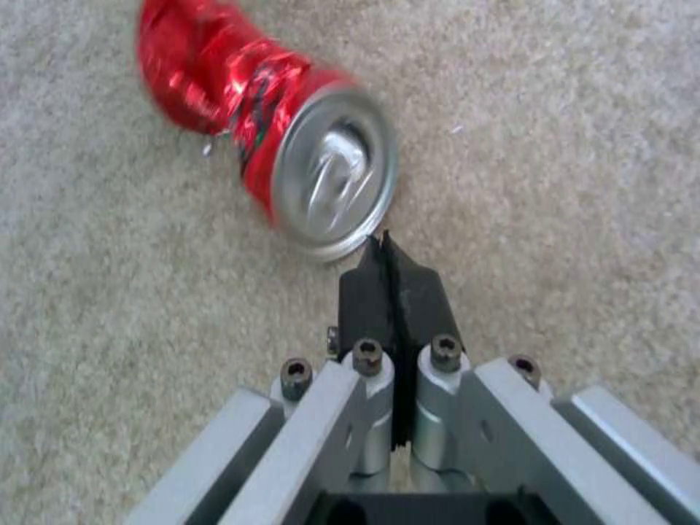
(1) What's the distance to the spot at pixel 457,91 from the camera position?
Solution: 17.1 centimeters.
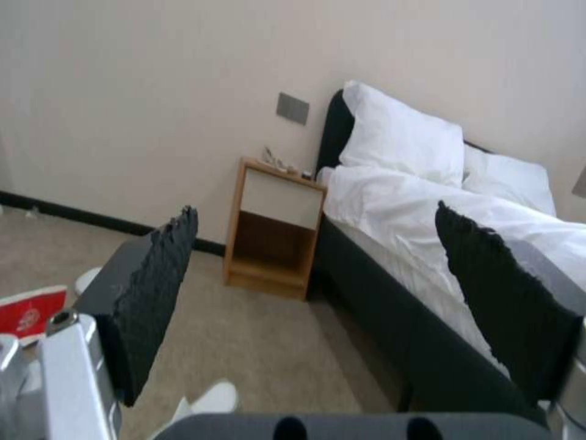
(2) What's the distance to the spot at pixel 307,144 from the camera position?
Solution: 168.4 centimeters.
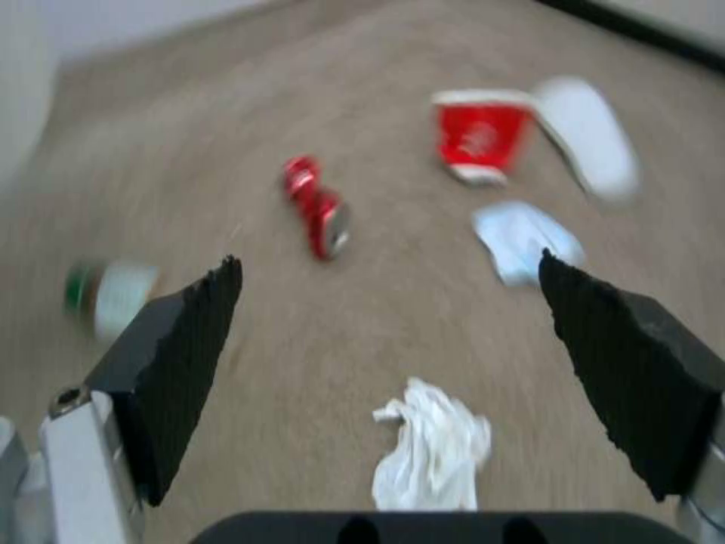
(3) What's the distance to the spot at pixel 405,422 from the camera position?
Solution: 35.3 centimeters.
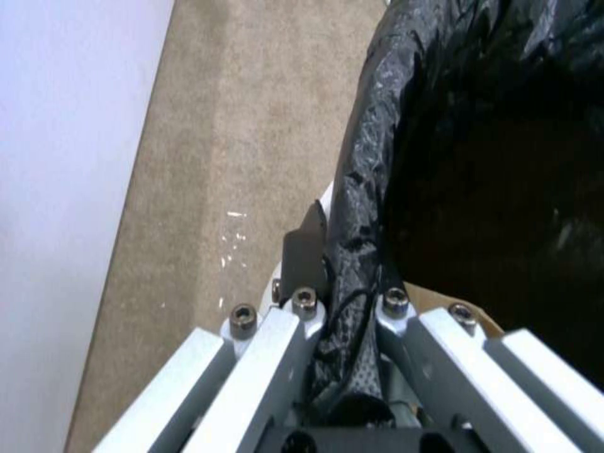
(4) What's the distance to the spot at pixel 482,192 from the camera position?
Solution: 20.2 centimeters.
